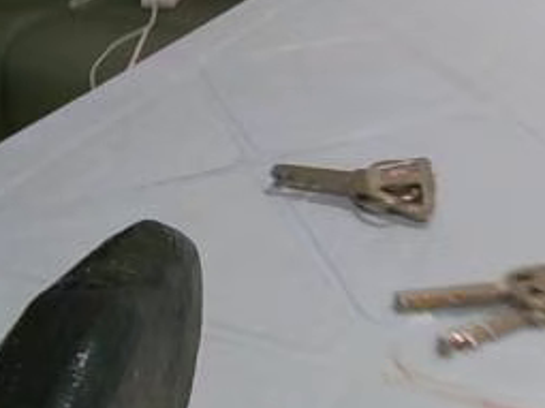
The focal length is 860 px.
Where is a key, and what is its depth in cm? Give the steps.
Pixel: (385, 189)
Opposite edges: (287, 190), (434, 190)
Span in the image = 434 - 287 = 147 px
Actual span: about 5.2 cm
Depth = focal length * actual span / span in the image = 860 * 5.2 / 147 = 30.4 cm
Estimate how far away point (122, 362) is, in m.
0.07
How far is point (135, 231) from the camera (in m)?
0.10
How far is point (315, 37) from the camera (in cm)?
45.2
